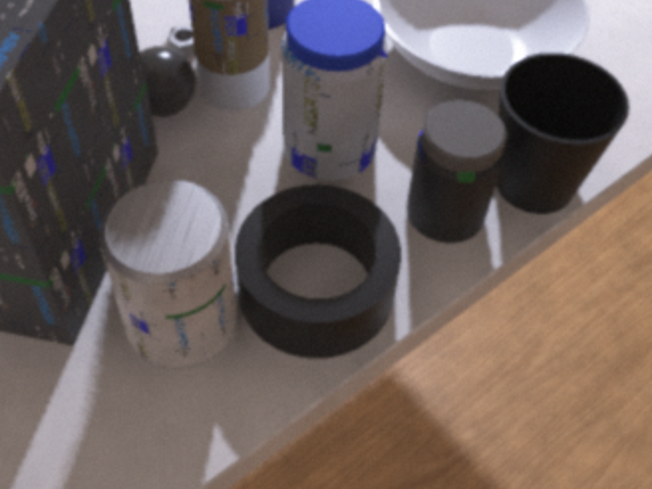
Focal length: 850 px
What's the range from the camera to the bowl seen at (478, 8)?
77.4 centimeters

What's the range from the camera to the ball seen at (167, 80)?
65.0 centimeters

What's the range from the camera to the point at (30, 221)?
46.7 centimeters

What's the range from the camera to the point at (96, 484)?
51.9 centimeters

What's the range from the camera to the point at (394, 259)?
56.0 centimeters

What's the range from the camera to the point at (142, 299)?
49.3 centimeters

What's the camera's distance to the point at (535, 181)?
60.9 centimeters

